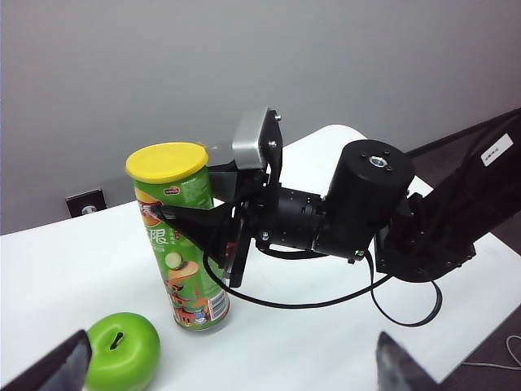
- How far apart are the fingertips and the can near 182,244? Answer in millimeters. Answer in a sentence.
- The Euclidean distance from the gripper fingertips to the can near 182,244 is 256 mm.
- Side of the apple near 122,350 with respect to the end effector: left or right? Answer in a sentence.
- Aligning the TCP with the apple near 122,350 requires a shift to the left.
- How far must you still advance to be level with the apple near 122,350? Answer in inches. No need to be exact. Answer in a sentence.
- The apple near 122,350 lies ahead of the gripper tips, along the gripper axis, by 7 in.
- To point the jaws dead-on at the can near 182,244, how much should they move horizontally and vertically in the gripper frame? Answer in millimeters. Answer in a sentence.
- To line the gripper up with the can near 182,244 in its own frame, it should move 71 mm left and 125 mm down.
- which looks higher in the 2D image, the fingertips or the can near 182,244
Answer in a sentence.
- The can near 182,244 is higher in the 2D image.
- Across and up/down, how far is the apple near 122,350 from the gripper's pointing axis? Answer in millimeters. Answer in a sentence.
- To line the gripper up with the apple near 122,350 in its own frame, it should move 130 mm left and 221 mm down.
